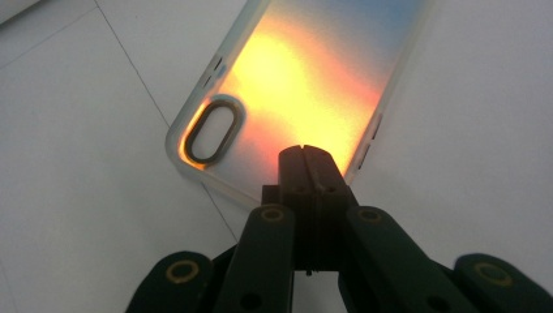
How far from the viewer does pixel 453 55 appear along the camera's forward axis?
0.392 feet

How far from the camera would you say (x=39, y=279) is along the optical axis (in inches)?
4.63

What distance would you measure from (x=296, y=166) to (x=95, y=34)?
131mm

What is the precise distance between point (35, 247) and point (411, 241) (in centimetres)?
14.7

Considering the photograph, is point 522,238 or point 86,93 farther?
point 86,93

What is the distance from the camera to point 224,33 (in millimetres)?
135

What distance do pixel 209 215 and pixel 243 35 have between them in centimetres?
8.4

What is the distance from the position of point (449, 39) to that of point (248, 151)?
3.90 inches

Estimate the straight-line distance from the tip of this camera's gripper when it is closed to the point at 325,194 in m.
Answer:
0.04

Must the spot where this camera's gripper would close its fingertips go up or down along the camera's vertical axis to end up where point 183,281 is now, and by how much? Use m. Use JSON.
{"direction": "down", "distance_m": 0.017}

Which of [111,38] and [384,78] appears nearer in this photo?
[384,78]

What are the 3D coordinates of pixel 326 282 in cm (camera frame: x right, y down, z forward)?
(1.9, 4.7, 10.4)

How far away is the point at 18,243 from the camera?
0.12m

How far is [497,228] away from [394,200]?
37mm

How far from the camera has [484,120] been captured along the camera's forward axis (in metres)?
0.11

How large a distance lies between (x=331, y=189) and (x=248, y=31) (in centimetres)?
9.3

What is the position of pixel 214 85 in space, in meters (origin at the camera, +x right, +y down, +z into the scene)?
(-0.028, -0.032, 0.129)

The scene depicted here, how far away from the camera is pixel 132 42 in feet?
0.46

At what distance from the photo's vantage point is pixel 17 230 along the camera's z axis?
12.4 centimetres

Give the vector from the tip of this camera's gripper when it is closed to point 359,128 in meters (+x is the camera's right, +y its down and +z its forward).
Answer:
(0.025, -0.018, 0.004)

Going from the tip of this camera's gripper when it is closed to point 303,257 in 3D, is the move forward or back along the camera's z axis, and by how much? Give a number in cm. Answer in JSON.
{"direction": "back", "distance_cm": 3.7}

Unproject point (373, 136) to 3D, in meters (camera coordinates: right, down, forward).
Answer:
(0.040, -0.008, 0.115)

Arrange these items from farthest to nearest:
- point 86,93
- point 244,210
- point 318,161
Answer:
point 86,93 → point 244,210 → point 318,161

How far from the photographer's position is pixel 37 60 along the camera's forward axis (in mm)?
145

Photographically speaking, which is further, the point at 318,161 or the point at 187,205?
the point at 187,205

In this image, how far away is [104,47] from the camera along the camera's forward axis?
0.14 metres

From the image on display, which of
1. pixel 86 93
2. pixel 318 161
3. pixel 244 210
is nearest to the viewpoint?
pixel 318 161
